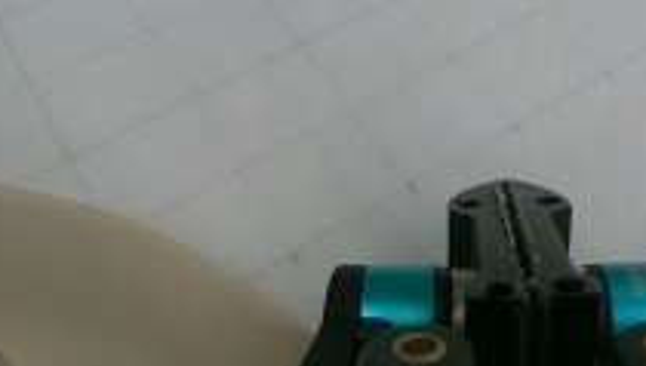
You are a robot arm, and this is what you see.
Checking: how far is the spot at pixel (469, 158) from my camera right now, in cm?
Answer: It's roughly 12.1 centimeters from the lens.
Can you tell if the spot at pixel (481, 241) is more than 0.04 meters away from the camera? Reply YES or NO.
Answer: YES
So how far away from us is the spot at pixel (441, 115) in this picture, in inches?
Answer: The spot at pixel (441, 115) sits about 5.0 inches away.
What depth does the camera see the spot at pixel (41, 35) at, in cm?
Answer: The depth is 14.5 centimeters.
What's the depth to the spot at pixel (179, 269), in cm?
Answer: That's 9.7 centimeters.
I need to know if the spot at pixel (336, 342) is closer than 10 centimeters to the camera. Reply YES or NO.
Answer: YES
